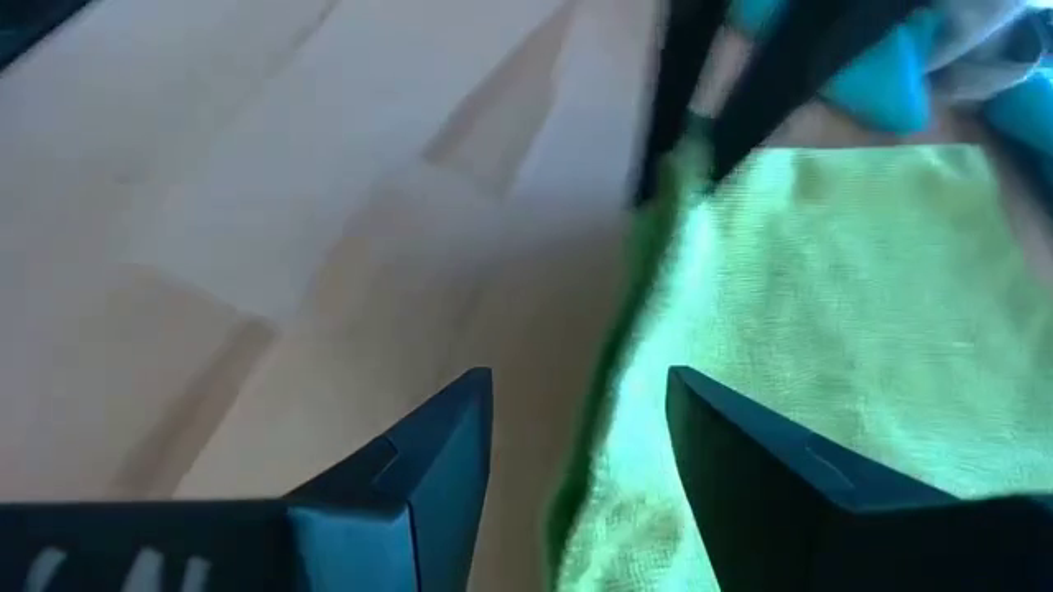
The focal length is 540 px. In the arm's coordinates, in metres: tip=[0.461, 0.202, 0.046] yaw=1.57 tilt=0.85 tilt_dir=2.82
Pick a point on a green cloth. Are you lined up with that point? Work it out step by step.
Green cloth: pixel (834, 285)
Spot straight below the gripper: (510, 433)
Offset right in the image ≈ 0.127 m
Offset up in the image ≈ 0.062 m
Image right, in the arm's axes = (cos(yaw), sin(yaw)) = (cos(1.57), sin(1.57)) = (0.001, 1.000)
Image up, in the arm's axes = (-sin(yaw), cos(yaw)) = (-1.000, 0.001)
Move = offset right × image right + offset up × image up = 0.127 × (0.001, 1.000) + 0.062 × (-1.000, 0.001) = (-0.062, 0.127) m
Target = tip + move = (0.461, 0.202) + (-0.062, 0.127) = (0.399, 0.329) m
Length of the move = √((-0.062)² + 0.127²) = 0.141 m
Lined up (within 0.02 m)? 0.141 ≥ 0.02, so no
